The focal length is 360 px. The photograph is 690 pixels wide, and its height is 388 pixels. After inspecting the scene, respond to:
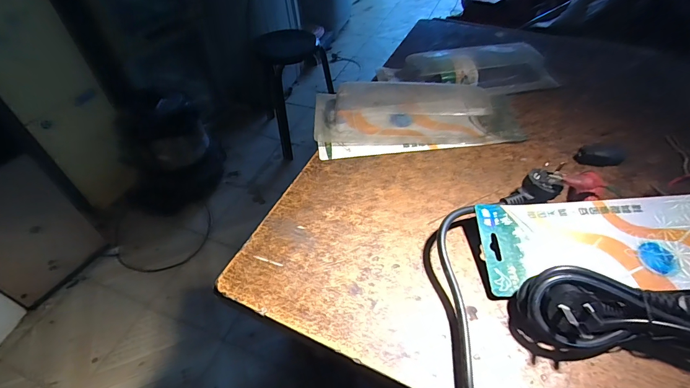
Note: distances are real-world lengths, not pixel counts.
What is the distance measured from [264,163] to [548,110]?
131.2 cm

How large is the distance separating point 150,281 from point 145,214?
401 millimetres

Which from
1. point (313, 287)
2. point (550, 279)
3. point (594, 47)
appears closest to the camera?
point (550, 279)

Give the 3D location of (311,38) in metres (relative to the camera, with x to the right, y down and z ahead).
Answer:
(-0.134, -0.629, 1.472)

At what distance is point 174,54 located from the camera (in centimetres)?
168.6

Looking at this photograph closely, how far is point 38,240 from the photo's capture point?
116.0 centimetres

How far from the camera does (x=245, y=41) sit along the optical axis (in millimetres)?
1663

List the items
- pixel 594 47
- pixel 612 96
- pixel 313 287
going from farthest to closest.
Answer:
pixel 594 47, pixel 612 96, pixel 313 287

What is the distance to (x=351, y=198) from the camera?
38.0 cm

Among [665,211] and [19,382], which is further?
[19,382]

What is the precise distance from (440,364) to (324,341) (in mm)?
88

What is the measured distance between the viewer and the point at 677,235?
0.316m

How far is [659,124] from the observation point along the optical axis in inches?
17.53

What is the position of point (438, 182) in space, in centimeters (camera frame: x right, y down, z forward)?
(10.1, -1.2, 39.3)

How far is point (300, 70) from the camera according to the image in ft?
6.994

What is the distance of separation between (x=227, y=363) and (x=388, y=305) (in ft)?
2.919

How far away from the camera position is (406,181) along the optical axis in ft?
1.296

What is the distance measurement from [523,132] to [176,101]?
1271 millimetres

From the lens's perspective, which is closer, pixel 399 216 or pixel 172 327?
pixel 399 216

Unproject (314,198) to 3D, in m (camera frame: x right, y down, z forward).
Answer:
(-0.032, 0.005, 0.379)

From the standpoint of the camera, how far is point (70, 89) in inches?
48.30

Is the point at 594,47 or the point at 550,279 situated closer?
the point at 550,279

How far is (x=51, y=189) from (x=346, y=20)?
209.9 centimetres
